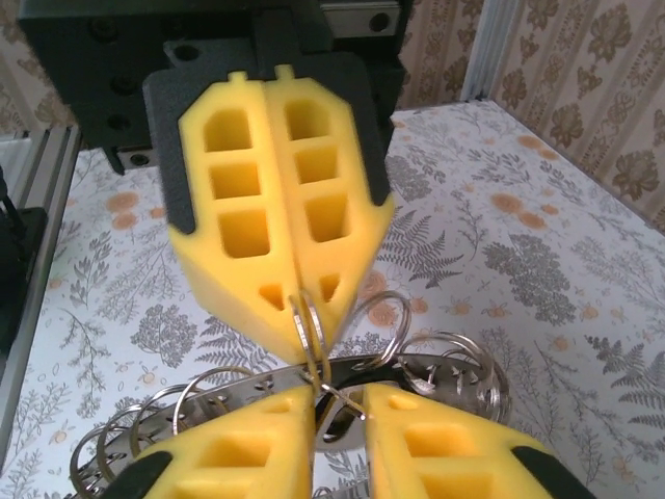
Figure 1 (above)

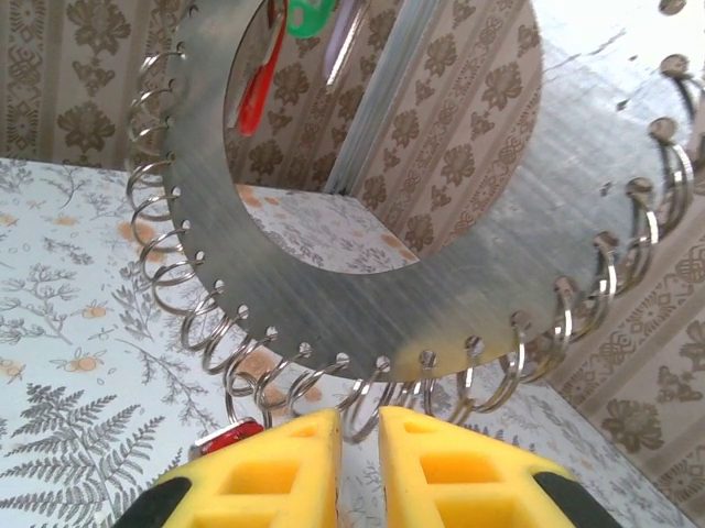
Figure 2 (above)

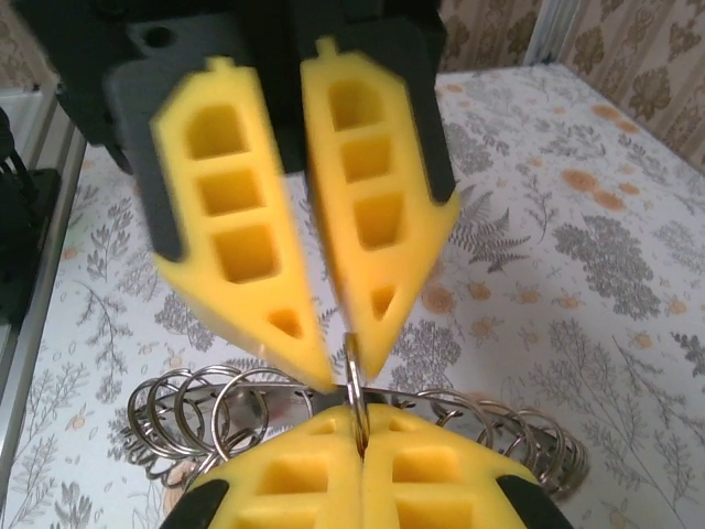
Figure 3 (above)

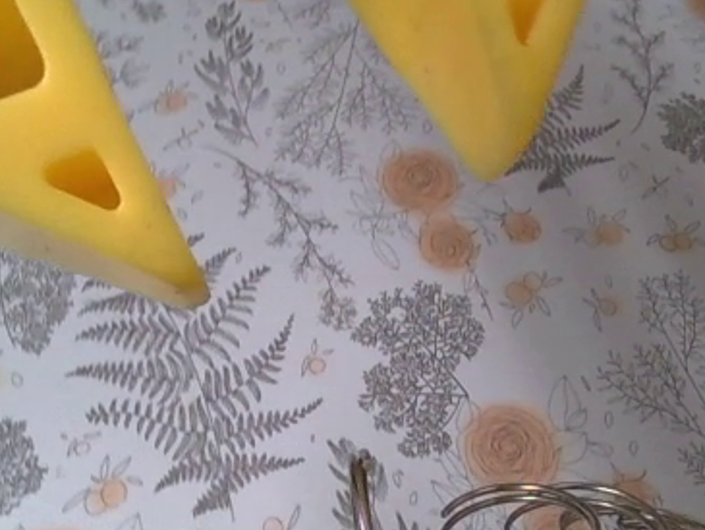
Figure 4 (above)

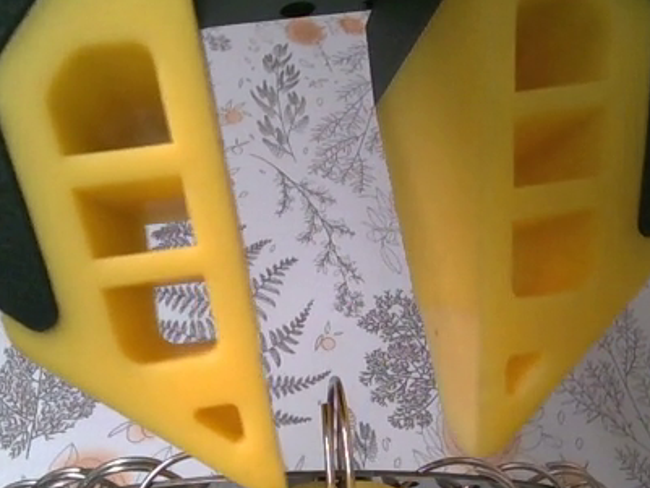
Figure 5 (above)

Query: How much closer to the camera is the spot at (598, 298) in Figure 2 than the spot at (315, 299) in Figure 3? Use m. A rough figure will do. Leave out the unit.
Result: 0.28
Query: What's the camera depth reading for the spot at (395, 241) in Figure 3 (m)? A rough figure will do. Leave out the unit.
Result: 0.09
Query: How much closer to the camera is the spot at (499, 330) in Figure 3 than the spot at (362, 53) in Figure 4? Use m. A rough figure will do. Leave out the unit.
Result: 0.09
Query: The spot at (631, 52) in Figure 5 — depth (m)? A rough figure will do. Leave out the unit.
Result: 0.07
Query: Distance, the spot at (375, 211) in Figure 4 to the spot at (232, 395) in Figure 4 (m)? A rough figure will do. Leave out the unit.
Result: 0.12
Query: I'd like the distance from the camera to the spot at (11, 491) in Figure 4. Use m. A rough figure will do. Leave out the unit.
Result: 0.30
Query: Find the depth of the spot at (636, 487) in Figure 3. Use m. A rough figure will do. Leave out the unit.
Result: 0.28
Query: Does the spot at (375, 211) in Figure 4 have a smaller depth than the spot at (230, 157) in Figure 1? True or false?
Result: False.
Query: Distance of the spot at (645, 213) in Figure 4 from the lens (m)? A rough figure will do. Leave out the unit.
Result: 0.39
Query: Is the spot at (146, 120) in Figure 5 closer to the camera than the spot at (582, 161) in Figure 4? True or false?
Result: True.
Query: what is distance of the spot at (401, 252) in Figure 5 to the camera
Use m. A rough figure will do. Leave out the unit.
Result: 0.38
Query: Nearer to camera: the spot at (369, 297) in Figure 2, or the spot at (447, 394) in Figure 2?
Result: spot at (369, 297) in Figure 2
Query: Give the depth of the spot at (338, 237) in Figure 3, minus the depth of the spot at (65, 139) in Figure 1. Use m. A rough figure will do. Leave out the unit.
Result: -0.53
